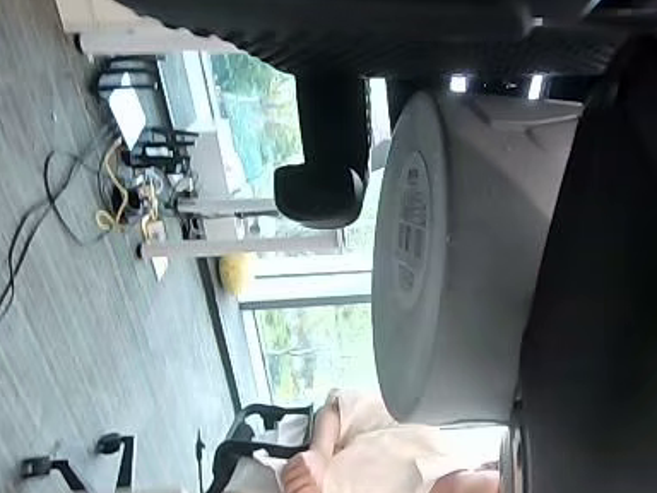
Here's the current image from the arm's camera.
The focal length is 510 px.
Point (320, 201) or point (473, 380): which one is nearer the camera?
point (473, 380)
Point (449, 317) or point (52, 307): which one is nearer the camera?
point (449, 317)
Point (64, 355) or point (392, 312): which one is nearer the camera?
point (392, 312)
